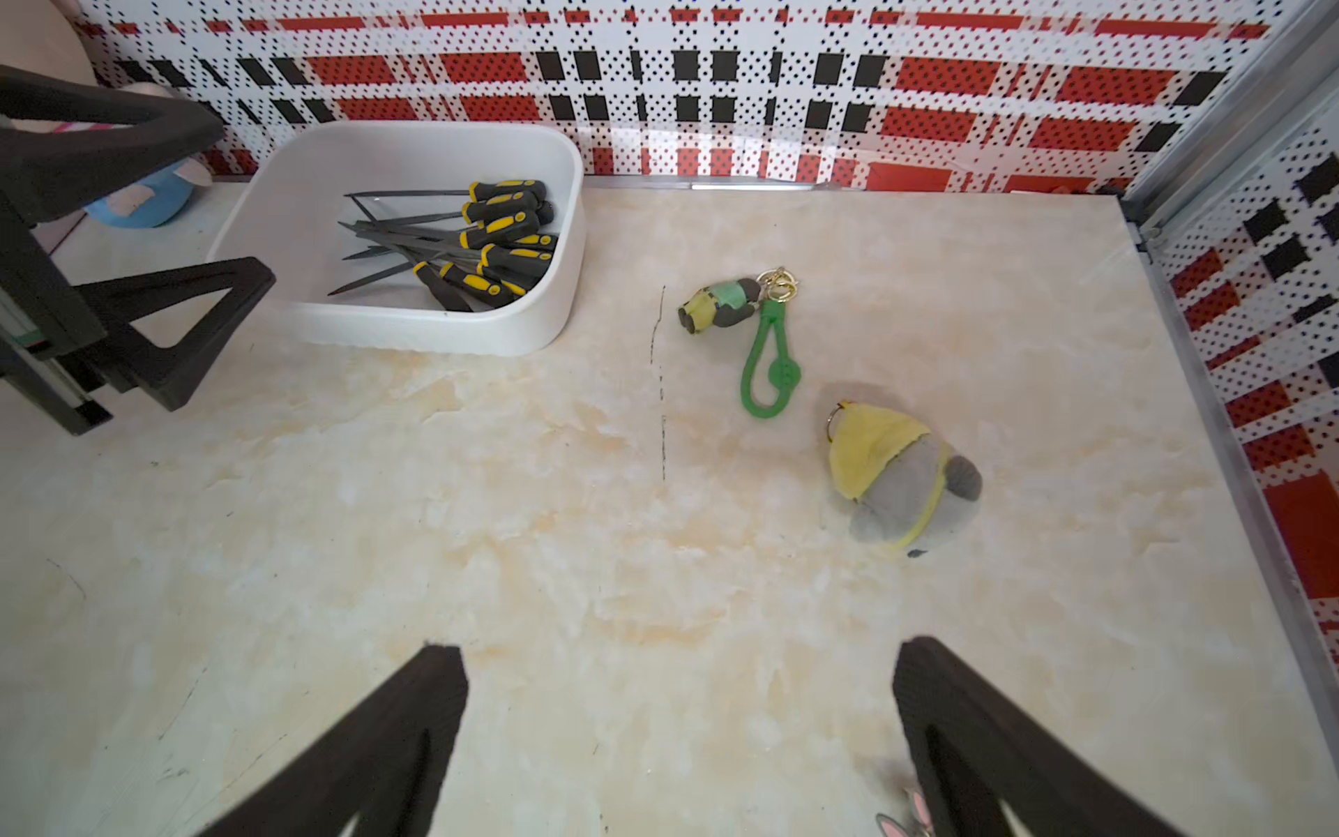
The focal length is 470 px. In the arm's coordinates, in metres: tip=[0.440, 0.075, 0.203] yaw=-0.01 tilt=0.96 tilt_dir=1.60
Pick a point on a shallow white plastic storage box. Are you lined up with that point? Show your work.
Shallow white plastic storage box: pixel (281, 228)
Spot straight below the gripper: (693, 684)
Error right in the picture ≈ -0.318 m
Error up in the picture ≈ 0.286 m
Picture right, in the arm's axes = (cos(yaw), sin(yaw)) = (cos(-0.01), sin(-0.01)) = (1.000, -0.010)
Picture up, in the arm's axes = (-sin(yaw), cos(yaw)) = (0.010, 1.000)
Move = error right × picture right + error up × picture up = -0.318 × (1.000, -0.010) + 0.286 × (0.010, 1.000) = (-0.315, 0.289) m
Target = tip + move = (0.440, 0.075) + (-0.315, 0.289) = (0.125, 0.364) m
Length of the move = √((-0.315)² + 0.289²) = 0.427 m
Lined up (within 0.02 m)? 0.427 ≥ 0.02, so no
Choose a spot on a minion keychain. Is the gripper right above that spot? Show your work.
Minion keychain: pixel (722, 303)
Spot straight below the gripper: (693, 684)
Error right in the picture ≈ 0.023 m
Error up in the picture ≈ 0.220 m
Picture right, in the arm's axes = (cos(yaw), sin(yaw)) = (cos(-0.01), sin(-0.01)) = (1.000, -0.010)
Picture up, in the arm's axes = (-sin(yaw), cos(yaw)) = (0.010, 1.000)
Move = error right × picture right + error up × picture up = 0.023 × (1.000, -0.010) + 0.220 × (0.010, 1.000) = (0.025, 0.220) m
Target = tip + move = (0.440, 0.075) + (0.025, 0.220) = (0.465, 0.295) m
Length of the move = √(0.025² + 0.220²) = 0.221 m
Lined up (within 0.02 m)? 0.221 ≥ 0.02, so no
